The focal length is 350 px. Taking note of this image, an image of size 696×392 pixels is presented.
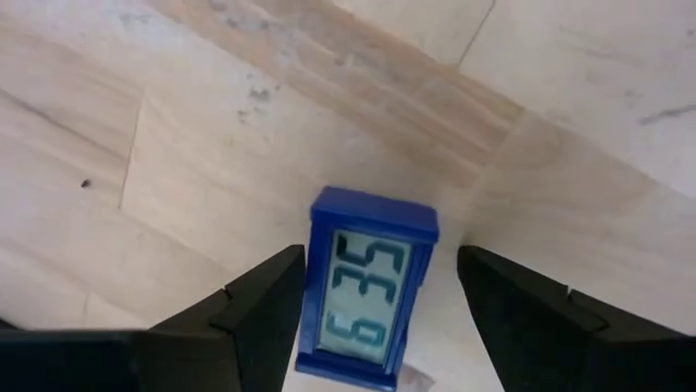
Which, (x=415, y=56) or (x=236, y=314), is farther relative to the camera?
(x=415, y=56)

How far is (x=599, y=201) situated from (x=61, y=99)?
0.154m

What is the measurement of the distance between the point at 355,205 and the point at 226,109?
0.146 ft

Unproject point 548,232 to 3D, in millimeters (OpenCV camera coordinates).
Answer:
(55, 10, 96)

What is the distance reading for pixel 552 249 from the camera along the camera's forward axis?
0.098 metres

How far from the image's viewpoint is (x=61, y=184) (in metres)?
0.110

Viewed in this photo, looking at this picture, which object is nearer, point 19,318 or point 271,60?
point 271,60

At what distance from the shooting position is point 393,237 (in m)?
0.090

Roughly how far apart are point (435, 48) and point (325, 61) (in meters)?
0.028

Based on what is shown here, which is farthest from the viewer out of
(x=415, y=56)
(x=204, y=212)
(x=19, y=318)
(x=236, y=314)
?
(x=19, y=318)

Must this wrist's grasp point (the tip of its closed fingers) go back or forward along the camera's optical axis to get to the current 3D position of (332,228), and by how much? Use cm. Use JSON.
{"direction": "back", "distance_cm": 1.7}

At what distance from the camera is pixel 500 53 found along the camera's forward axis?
85 millimetres

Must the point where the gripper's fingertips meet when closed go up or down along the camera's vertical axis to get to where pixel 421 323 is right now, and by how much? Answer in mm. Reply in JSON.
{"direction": "down", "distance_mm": 22}

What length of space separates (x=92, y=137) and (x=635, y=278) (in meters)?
0.163

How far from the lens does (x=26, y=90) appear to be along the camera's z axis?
0.332ft

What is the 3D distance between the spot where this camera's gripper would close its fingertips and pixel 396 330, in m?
0.022

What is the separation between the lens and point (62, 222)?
0.378 feet

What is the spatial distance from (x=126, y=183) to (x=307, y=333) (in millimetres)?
72

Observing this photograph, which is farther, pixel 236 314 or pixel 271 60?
pixel 271 60

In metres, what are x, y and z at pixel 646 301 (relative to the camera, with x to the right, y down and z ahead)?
(0.085, 0.030, 0.099)

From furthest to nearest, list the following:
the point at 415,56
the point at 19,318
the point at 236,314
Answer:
the point at 19,318, the point at 415,56, the point at 236,314

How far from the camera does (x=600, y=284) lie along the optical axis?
3.90 inches

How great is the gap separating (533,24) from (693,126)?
0.153 ft

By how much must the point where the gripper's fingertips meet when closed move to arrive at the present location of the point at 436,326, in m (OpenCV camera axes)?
(0.017, 0.022, 0.001)

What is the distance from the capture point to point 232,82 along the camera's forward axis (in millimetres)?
94

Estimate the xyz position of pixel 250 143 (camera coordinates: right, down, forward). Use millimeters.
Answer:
(-28, -15, 99)

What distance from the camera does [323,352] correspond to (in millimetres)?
107
